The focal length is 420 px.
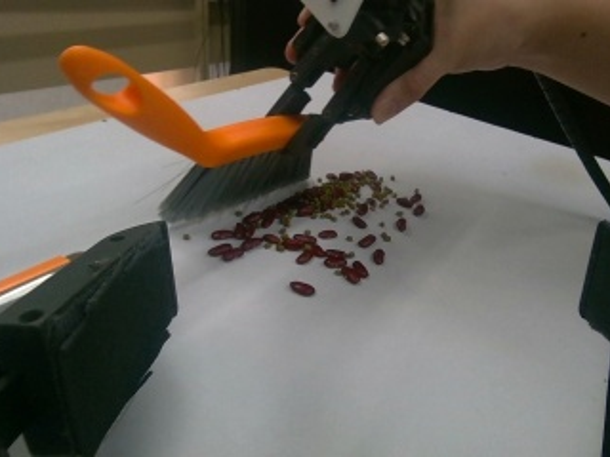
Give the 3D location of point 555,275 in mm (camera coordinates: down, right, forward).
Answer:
(36, 193, 305)

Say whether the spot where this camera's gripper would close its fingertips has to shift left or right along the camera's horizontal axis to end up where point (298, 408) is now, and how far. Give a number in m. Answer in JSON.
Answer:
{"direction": "left", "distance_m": 0.021}

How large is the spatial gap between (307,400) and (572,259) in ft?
0.84

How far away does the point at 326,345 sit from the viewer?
0.771 feet

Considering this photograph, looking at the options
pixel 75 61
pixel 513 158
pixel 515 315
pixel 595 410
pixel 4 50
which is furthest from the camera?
pixel 4 50

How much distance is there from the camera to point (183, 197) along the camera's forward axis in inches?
11.69

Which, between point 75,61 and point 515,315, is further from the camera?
point 515,315

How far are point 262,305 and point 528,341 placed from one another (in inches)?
6.59

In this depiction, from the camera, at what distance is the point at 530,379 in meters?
0.22

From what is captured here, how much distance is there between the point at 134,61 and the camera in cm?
163.7

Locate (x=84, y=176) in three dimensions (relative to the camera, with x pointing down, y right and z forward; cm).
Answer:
(-4.4, -18.5, 36.2)

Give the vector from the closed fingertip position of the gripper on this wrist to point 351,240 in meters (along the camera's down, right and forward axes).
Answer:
(0.008, 0.019, 0.207)

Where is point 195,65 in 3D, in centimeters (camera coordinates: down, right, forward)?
(-71.8, -47.9, 185.3)

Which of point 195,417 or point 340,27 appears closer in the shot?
point 195,417

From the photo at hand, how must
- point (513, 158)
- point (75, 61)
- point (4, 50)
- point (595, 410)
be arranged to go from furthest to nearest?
point (4, 50)
point (513, 158)
point (595, 410)
point (75, 61)

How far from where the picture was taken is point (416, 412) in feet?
0.67

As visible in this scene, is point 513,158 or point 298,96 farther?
point 513,158

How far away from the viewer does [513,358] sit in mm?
236

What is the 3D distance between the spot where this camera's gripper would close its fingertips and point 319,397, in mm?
129

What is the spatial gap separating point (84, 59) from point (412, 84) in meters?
0.19

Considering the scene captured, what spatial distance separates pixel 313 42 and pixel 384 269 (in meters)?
0.17

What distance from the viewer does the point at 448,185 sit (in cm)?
41.3

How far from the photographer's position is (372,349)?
0.771ft

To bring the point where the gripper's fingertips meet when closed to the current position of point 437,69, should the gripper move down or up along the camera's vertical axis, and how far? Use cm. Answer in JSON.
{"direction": "up", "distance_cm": 10.9}

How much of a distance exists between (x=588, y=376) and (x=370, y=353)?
12.9 centimetres

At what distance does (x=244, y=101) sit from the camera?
1.820 ft

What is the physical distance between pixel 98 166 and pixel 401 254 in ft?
0.90
